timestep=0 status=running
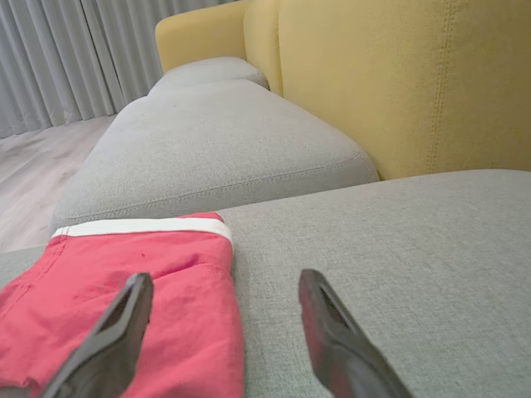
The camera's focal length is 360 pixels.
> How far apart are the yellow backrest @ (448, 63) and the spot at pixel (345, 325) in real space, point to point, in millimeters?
509 millimetres
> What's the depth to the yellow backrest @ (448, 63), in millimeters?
507 millimetres
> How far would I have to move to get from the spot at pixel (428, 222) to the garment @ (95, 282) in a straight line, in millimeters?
268 millimetres
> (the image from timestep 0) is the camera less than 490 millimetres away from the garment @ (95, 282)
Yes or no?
yes
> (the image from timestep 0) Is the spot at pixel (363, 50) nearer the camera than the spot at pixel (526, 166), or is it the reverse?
the spot at pixel (526, 166)
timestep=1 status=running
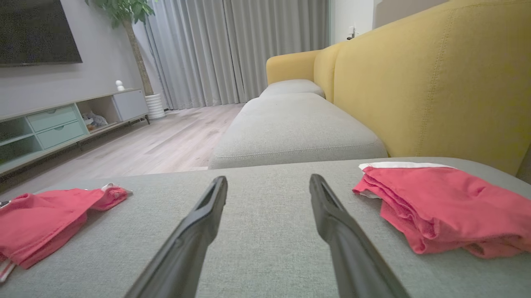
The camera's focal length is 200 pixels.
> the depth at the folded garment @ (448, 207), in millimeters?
208 millimetres
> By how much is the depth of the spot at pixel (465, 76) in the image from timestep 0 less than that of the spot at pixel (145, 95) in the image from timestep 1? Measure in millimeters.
2515 millimetres
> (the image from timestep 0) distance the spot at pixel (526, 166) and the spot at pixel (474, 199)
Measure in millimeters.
254 millimetres
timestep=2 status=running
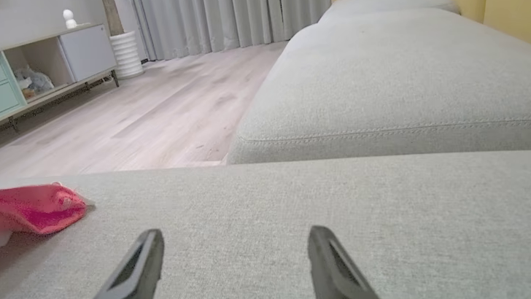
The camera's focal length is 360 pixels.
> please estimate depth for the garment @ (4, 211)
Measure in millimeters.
263 millimetres
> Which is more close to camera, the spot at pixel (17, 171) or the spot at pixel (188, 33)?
the spot at pixel (17, 171)
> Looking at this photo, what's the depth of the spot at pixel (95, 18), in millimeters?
3166 millimetres
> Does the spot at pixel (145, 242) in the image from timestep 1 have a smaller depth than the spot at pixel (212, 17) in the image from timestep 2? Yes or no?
yes
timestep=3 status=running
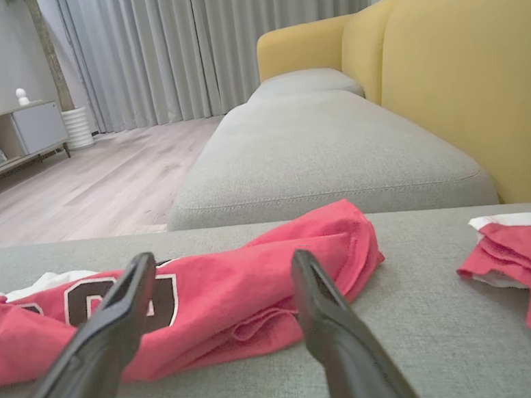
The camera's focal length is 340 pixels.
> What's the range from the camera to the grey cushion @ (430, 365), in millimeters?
196 millimetres
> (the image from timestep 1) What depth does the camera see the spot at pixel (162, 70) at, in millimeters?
3501 millimetres
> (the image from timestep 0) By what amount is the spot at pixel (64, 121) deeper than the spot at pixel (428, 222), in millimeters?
3075 millimetres
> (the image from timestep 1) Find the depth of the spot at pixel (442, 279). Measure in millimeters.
181 millimetres
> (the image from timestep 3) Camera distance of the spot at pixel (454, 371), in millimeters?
191 millimetres
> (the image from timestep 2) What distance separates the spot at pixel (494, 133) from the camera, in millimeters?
485 millimetres
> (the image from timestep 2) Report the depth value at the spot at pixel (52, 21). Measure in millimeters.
2727 millimetres
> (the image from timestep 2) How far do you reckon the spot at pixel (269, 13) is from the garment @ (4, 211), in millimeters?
3535 millimetres
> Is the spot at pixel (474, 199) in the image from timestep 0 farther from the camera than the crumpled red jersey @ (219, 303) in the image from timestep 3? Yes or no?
yes
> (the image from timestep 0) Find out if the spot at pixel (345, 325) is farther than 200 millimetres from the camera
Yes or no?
no
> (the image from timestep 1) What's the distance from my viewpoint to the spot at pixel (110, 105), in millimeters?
2290 millimetres
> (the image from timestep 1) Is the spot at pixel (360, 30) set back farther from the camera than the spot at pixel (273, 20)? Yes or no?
no
